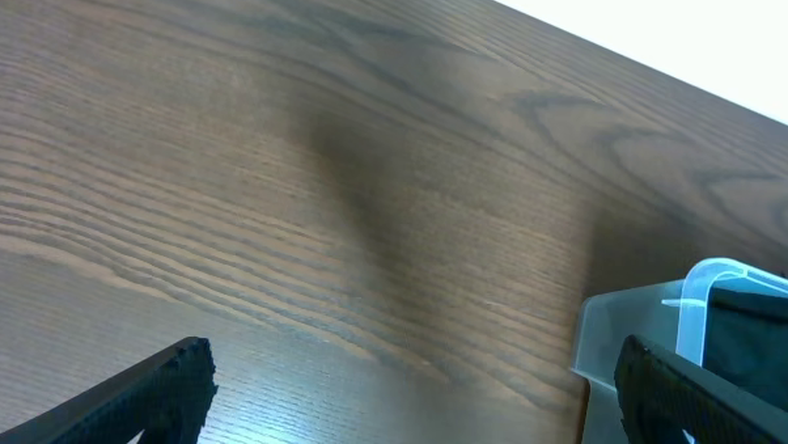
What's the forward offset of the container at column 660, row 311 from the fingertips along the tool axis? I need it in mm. 134 millimetres
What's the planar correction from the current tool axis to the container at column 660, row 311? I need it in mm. right 156 millimetres and down 97 millimetres
